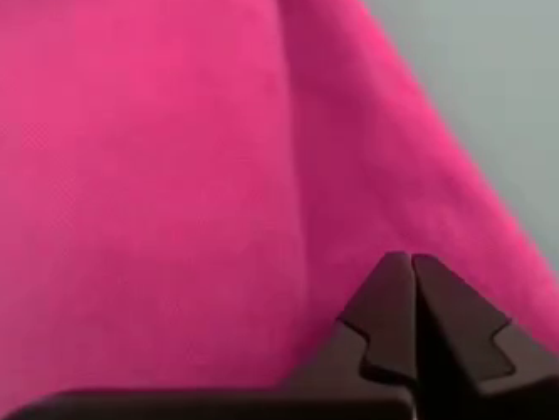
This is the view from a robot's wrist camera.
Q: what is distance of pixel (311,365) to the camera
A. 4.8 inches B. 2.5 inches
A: B
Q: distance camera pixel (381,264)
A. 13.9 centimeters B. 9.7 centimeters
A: B
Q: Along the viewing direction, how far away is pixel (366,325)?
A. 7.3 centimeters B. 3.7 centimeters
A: A
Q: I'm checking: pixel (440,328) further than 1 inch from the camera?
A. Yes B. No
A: A
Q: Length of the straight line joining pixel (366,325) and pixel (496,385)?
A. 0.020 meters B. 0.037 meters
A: A
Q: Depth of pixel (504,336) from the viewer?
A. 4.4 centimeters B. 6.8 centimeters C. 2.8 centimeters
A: B
